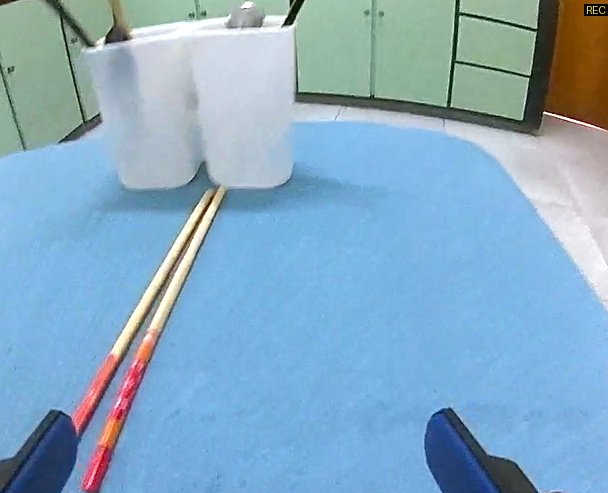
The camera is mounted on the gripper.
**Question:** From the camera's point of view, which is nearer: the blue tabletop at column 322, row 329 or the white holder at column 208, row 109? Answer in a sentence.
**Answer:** The blue tabletop is closest.

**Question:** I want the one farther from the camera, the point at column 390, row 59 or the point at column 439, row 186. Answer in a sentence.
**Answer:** It's the point at column 390, row 59.

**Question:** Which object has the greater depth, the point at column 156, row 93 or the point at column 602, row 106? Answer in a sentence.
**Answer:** The point at column 602, row 106 is the farther one.

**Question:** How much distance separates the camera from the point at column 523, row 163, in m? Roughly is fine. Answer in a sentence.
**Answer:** The depth is 1.60 metres.

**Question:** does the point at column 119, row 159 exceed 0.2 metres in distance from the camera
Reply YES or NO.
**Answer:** YES

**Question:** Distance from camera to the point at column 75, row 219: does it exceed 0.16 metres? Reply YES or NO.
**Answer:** YES

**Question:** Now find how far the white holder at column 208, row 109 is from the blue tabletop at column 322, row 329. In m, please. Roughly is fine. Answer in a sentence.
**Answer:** It comes to 0.18 metres.

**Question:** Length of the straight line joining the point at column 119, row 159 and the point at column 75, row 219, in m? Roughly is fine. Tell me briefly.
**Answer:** Somewhere around 0.06 metres.

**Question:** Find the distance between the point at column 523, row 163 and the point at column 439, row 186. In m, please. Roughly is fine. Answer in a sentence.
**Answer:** My estimate is 1.51 metres.

